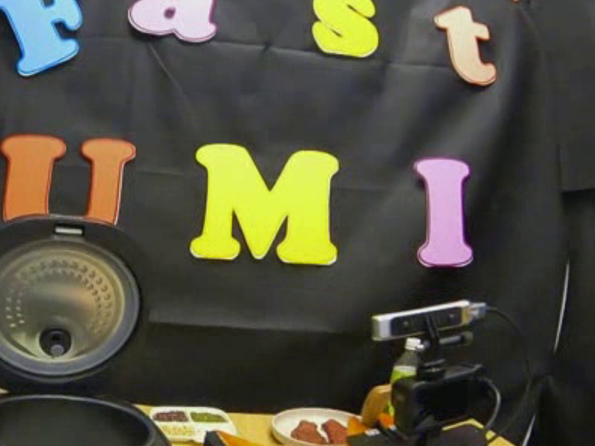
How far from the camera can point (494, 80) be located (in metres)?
1.279

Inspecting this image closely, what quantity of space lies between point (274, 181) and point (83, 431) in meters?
0.793

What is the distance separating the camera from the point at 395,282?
1149 millimetres

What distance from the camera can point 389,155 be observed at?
3.926 feet

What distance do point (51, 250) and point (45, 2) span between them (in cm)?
97.5

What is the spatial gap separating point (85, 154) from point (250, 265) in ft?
1.573

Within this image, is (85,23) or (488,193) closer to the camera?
(85,23)

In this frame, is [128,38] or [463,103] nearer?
[128,38]

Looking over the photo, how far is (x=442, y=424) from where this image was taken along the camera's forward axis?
1.196 feet

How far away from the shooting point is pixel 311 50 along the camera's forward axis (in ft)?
3.873

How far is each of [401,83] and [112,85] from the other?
29.53 inches

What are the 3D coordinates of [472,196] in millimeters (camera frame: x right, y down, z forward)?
(469, -75, 1206)

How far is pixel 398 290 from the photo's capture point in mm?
1148

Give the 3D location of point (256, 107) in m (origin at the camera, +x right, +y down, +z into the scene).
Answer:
(-0.086, -0.311, 1.128)

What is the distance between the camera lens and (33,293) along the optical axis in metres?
0.468

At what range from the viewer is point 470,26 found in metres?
1.297

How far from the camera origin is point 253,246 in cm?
109.2

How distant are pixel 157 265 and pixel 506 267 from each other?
2.988ft

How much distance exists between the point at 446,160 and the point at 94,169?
0.878 meters

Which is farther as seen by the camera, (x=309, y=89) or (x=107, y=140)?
(x=309, y=89)

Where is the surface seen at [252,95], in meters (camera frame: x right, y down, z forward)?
(-0.095, -0.347, 1.131)
